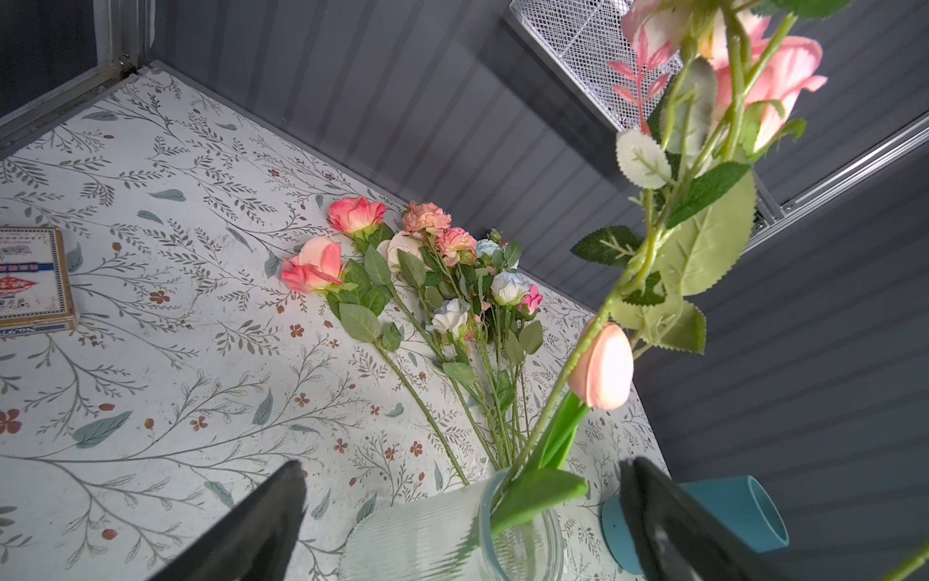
Input: If a torch held at the camera lights two identical objects, which ends up lit more weakly, the stem at 379,347 or the vase at 424,539?
Output: the stem
Input: With two side-by-side cameras at this spot, which would have the bigger pixel offset between views: the stem at 379,347 or the vase at 424,539?
Output: the vase
